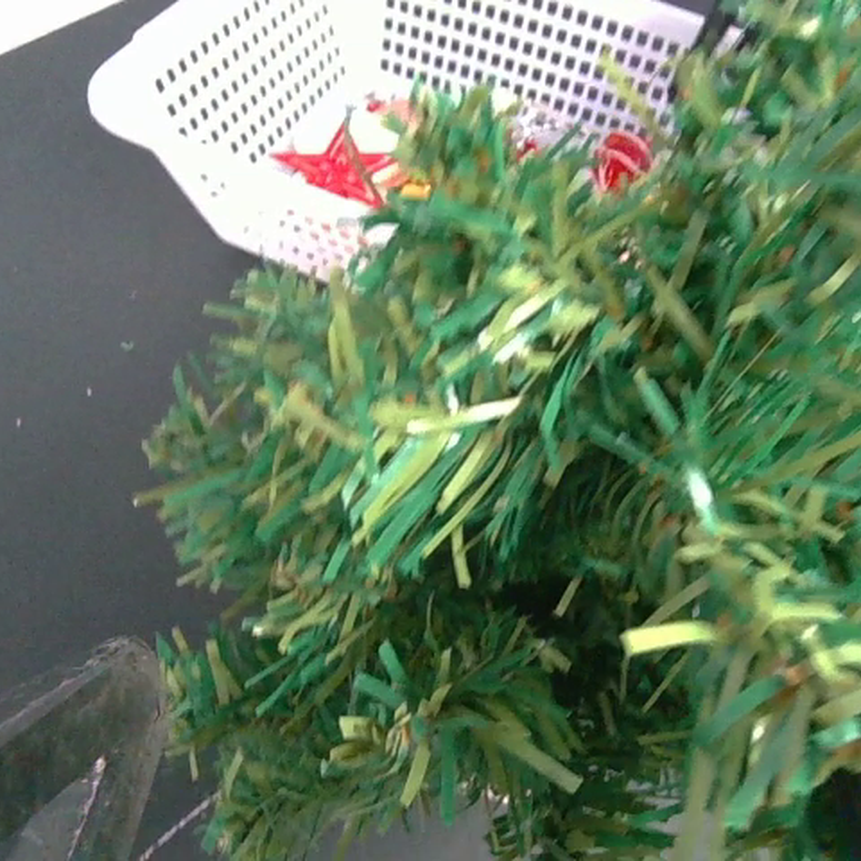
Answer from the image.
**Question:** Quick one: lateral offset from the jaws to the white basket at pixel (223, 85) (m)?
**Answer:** left: 0.161 m

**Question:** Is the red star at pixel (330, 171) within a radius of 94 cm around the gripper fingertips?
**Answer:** yep

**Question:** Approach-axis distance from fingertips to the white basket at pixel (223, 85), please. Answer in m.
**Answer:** 0.377 m

